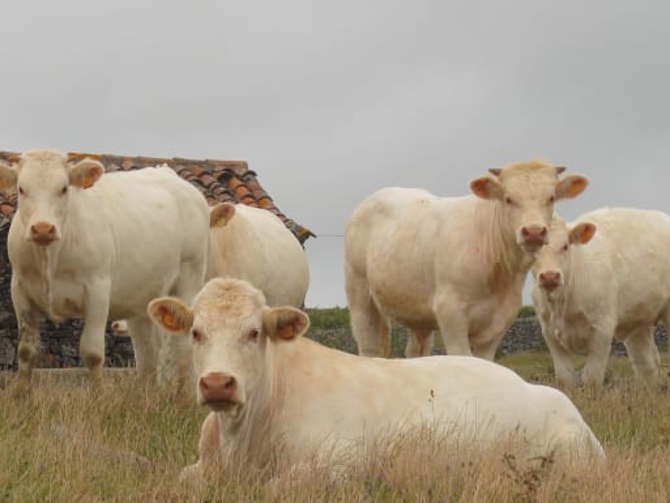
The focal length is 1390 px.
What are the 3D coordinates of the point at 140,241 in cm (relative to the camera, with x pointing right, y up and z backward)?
(-181, 10, -1290)

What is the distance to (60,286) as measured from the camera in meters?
11.9

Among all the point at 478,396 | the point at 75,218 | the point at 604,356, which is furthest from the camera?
the point at 604,356

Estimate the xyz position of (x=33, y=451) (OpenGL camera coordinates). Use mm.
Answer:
(-1740, -1154, -7955)

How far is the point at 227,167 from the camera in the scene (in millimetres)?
25443

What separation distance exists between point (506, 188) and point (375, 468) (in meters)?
5.28

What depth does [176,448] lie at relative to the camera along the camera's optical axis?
30.1 ft

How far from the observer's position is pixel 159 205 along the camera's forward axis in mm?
13359

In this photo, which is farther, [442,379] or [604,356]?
[604,356]

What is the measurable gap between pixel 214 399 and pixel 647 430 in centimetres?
484

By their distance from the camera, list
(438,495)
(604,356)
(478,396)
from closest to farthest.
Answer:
(438,495), (478,396), (604,356)

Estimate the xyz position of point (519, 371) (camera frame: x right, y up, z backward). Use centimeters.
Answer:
(356, -233, -2725)

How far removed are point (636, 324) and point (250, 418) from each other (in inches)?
351

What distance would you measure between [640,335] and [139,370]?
608 cm

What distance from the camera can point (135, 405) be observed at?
10443 millimetres

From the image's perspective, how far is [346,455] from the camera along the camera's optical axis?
787cm

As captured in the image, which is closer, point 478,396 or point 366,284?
point 478,396

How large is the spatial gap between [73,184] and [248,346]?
459 centimetres

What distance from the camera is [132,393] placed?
426 inches

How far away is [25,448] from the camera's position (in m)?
8.01

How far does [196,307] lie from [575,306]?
7.31 metres

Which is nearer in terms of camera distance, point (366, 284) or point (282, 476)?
point (282, 476)

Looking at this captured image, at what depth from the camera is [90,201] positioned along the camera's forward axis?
1227 centimetres
